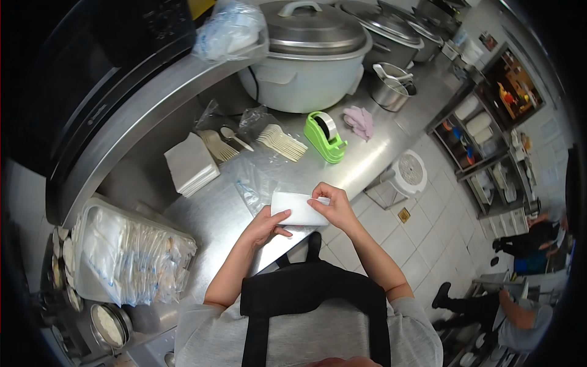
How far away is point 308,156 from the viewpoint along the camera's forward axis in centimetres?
56.1

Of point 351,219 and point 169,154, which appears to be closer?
point 351,219

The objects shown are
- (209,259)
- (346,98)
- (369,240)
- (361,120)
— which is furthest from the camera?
(346,98)

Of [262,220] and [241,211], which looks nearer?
[262,220]

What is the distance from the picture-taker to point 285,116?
1.919 ft

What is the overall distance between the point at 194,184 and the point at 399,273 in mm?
577

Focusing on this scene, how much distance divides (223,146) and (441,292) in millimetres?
2033

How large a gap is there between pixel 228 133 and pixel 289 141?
19.9 cm

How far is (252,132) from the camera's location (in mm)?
567

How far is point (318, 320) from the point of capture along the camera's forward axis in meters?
0.20

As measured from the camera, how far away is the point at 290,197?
1.308ft

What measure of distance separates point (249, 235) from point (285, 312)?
191mm

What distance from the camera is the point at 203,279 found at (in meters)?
0.46

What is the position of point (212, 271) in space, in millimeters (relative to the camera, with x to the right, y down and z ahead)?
(-236, 233, 470)

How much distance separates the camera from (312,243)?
1229 mm

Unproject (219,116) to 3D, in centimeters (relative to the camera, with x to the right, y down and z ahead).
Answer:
(-25.4, -25.2, 56.8)

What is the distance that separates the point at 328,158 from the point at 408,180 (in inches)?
28.77

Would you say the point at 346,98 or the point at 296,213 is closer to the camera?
the point at 296,213

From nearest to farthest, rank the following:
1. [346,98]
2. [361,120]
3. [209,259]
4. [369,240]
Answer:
[369,240], [209,259], [361,120], [346,98]

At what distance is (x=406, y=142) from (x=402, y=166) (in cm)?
69.7

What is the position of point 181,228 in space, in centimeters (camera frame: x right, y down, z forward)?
(-34.0, 11.3, 48.9)

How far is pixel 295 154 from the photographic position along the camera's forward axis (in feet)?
1.84

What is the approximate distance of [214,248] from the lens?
1.588 feet
